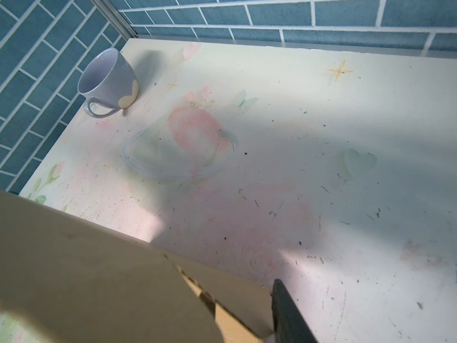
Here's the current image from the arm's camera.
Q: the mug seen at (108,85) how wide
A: 12.3 cm.
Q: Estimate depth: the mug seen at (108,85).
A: 39.7 cm.
